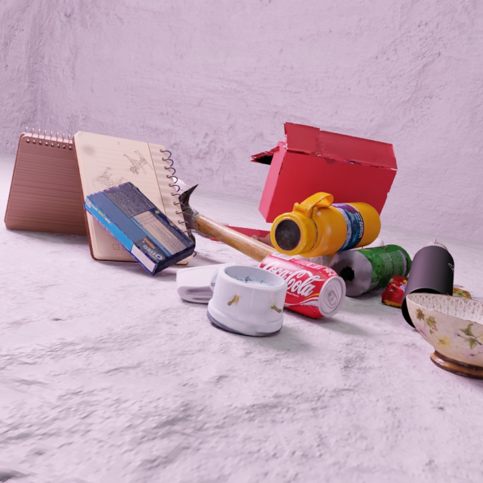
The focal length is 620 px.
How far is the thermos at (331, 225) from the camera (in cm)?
93.5
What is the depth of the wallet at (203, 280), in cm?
77.0
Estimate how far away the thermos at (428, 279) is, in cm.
87.1
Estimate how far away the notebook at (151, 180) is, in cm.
94.7
